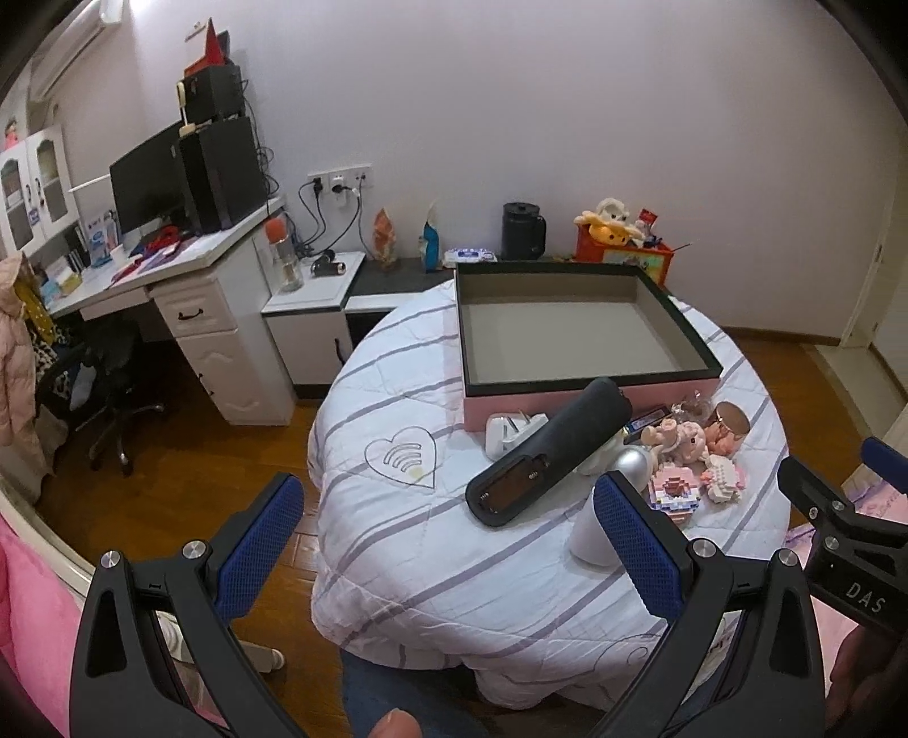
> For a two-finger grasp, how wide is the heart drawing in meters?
0.065
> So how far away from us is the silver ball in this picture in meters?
0.243
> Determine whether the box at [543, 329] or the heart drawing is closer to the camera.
heart drawing
